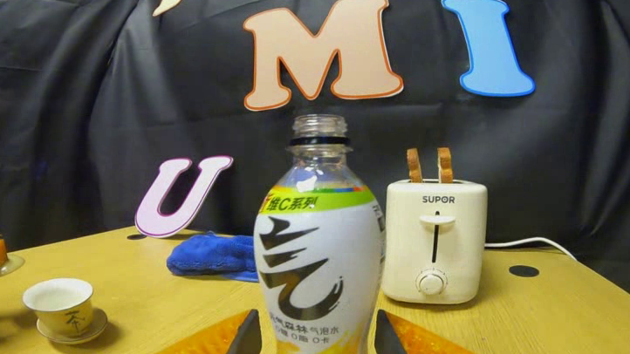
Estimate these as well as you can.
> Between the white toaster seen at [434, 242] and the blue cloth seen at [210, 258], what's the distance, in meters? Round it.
0.34
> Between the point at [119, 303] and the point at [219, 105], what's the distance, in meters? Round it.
0.62
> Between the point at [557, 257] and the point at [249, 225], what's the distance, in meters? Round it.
0.73
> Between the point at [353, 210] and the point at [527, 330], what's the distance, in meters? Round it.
0.27
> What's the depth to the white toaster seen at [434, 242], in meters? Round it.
0.27
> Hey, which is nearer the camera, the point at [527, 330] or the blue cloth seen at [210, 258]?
point at [527, 330]
